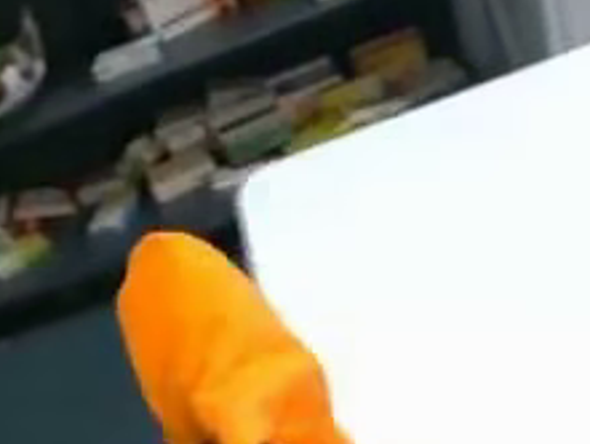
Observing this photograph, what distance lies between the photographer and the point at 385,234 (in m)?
0.52

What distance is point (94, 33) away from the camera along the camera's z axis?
181.8 cm

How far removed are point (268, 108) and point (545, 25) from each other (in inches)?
21.85

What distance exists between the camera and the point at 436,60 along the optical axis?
198.0 centimetres

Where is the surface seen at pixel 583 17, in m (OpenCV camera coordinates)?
(0.504, -0.359, 1.633)

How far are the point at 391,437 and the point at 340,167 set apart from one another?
0.746 ft

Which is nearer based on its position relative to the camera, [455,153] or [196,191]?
[455,153]

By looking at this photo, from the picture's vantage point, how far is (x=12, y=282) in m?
1.90

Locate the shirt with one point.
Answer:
(225,370)

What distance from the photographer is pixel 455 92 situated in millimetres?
1909

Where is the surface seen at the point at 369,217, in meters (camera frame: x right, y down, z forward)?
(0.043, -0.002, 0.539)

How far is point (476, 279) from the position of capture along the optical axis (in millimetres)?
471

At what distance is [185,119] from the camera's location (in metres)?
1.90

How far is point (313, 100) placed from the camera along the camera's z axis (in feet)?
6.10

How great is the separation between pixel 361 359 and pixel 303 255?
9.9 cm

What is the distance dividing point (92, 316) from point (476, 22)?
40.97 inches

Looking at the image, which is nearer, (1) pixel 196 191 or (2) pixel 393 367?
(2) pixel 393 367

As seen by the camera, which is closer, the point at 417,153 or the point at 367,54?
the point at 417,153
